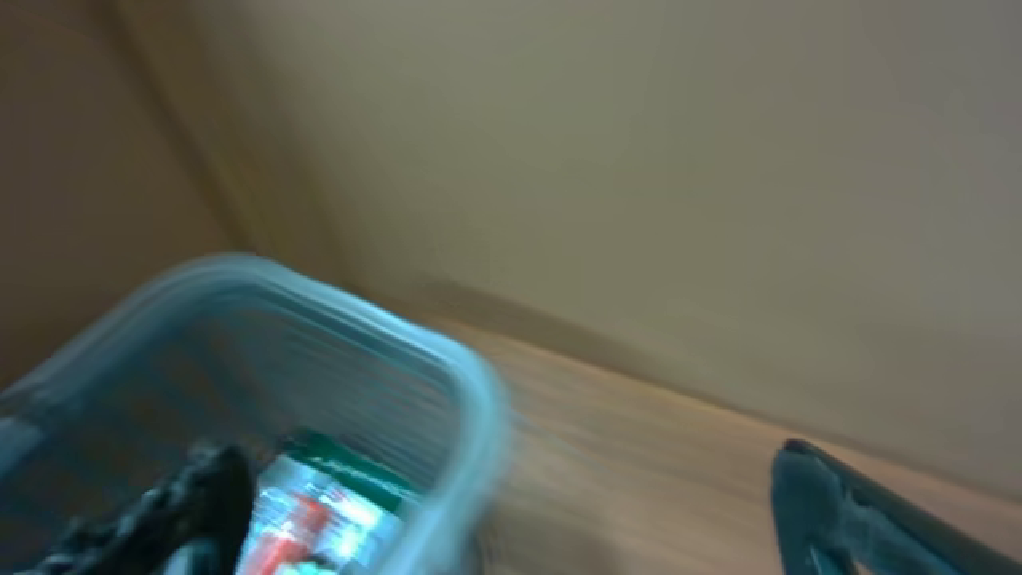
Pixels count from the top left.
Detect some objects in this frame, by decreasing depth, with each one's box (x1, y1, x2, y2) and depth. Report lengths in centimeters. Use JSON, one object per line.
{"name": "green and white package", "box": [240, 431, 415, 575], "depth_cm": 51.8}
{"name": "gray plastic bin", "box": [0, 254, 509, 573], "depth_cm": 47.7}

